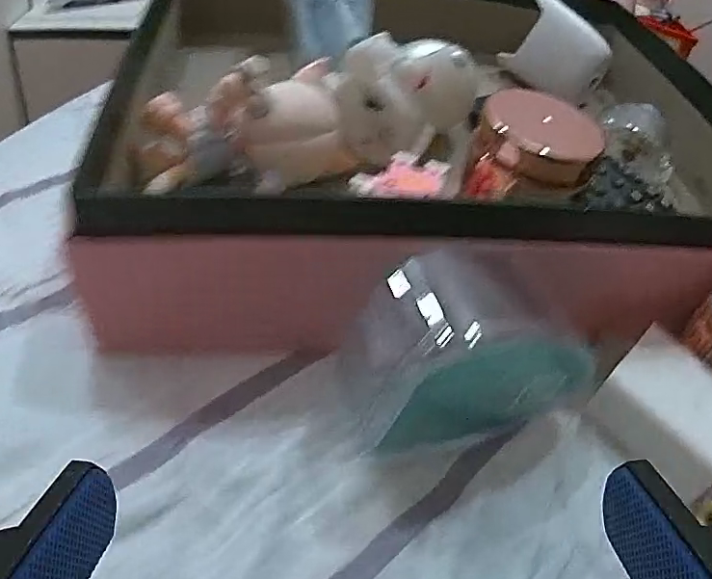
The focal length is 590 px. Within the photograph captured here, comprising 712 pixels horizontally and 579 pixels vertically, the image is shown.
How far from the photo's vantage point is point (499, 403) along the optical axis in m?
0.151

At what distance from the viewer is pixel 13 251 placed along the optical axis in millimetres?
189

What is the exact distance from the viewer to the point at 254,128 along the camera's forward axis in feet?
0.666

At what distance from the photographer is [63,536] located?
0.083m

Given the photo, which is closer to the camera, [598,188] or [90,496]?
[90,496]

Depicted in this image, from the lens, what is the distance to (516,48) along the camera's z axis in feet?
1.132

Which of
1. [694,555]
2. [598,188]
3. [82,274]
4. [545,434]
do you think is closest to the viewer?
[694,555]

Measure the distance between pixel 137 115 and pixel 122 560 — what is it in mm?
155

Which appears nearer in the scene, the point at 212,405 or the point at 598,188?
the point at 212,405

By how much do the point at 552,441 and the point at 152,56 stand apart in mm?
217

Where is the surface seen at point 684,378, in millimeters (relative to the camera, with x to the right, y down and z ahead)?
(106, 29, 170)

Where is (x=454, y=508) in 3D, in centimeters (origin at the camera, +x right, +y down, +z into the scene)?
(2.7, 5.9, 15.1)

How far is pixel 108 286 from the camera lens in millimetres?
152

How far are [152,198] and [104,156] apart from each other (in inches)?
1.72

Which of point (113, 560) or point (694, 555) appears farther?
point (113, 560)

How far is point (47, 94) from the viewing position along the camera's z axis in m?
1.063

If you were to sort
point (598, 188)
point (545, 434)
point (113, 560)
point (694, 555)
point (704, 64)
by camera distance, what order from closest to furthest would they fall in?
point (694, 555), point (113, 560), point (545, 434), point (598, 188), point (704, 64)

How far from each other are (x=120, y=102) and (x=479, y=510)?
0.560 feet

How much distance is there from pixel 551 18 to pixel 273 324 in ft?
0.798

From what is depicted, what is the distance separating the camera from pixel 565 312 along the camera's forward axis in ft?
0.595

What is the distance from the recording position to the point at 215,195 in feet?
0.460

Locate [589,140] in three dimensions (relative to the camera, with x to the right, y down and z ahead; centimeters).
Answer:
(8.0, -5.2, 19.0)

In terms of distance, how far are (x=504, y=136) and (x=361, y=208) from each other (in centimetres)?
6.9
